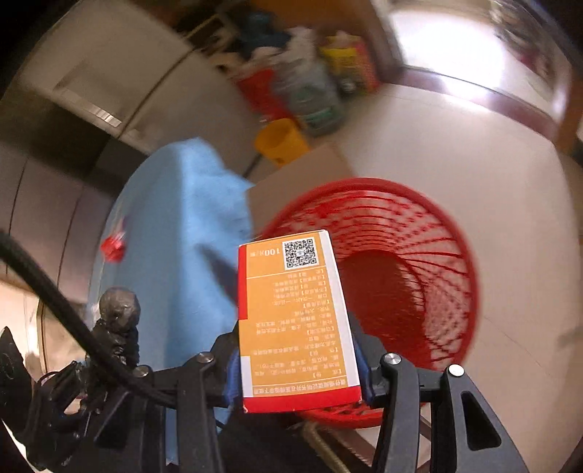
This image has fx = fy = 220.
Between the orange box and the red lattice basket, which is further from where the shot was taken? red lattice basket
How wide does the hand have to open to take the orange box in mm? 49
